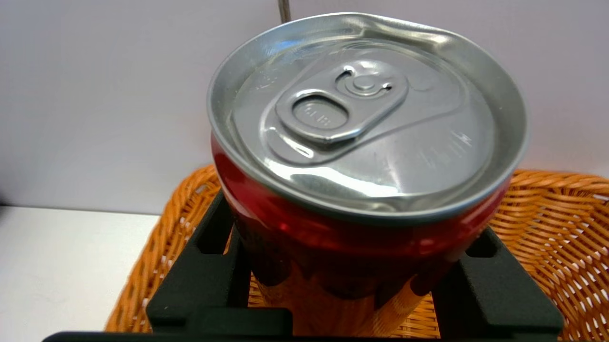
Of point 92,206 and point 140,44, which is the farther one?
point 92,206

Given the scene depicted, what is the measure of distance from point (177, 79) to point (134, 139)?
0.077 metres

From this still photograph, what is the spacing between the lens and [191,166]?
0.807 feet

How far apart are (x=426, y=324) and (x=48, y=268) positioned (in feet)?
1.093

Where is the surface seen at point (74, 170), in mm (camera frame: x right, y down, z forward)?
(-206, -2, 271)

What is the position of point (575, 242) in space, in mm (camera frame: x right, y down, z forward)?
(172, 44, 195)

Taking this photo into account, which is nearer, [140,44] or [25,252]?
[140,44]

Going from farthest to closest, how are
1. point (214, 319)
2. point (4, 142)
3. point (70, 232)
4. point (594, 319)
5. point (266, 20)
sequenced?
1. point (70, 232)
2. point (4, 142)
3. point (594, 319)
4. point (266, 20)
5. point (214, 319)

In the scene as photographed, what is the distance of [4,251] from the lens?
0.987 ft

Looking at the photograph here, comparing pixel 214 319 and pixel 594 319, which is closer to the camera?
pixel 214 319

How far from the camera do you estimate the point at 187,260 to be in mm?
80

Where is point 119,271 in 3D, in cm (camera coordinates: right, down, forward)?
(-16.9, 8.9, 27.7)

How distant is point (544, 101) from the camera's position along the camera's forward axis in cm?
16.6

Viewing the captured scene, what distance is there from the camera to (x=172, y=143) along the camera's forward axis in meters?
0.227

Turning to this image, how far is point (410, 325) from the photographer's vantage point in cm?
21.7

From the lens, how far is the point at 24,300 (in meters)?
0.266

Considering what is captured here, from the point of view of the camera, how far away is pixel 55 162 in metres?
0.266

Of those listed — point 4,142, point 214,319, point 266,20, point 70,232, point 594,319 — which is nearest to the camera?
point 214,319

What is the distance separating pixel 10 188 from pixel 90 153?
14.2cm

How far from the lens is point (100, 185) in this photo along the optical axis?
0.285 m

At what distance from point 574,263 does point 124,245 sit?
0.361 metres

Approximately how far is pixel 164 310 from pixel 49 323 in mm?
275

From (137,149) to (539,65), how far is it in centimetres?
26.4
